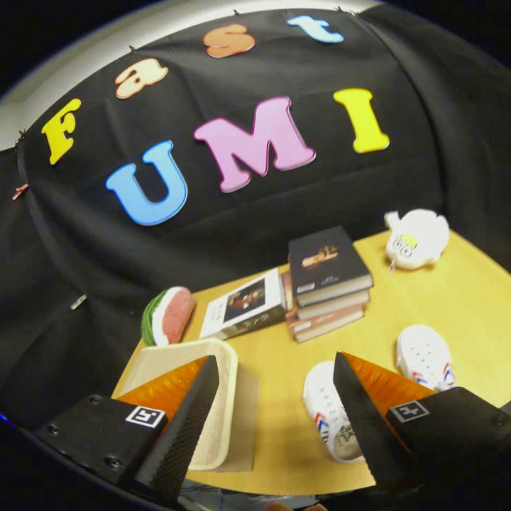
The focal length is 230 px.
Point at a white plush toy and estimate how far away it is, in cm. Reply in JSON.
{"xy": [420, 231], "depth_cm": 52.3}
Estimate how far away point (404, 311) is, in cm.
45.5
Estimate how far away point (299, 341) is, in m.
0.497
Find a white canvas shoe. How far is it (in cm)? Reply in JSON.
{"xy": [423, 353], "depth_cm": 30.0}
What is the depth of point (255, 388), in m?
0.405
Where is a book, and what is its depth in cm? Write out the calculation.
Location: (328, 268)
Edges: (291, 274), (359, 255)
Size in the image = √((359 - 291)² + (274 - 255)²) = 71 px
True size ≈ 16.9 cm
Depth = focal length · true size / size in the image = 230 · 16.9 / 71 = 54.7 cm
